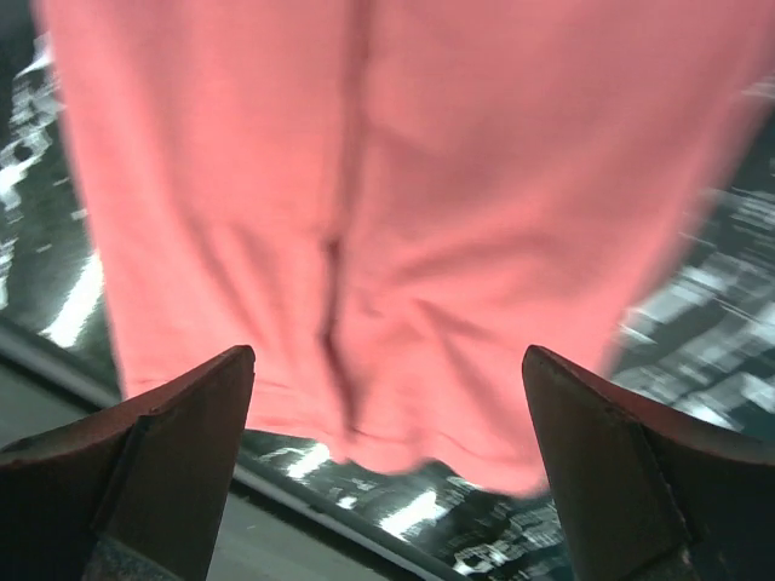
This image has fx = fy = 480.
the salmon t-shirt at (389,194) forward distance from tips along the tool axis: 3.0 inches
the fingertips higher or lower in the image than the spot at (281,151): lower
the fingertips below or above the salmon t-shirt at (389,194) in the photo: below
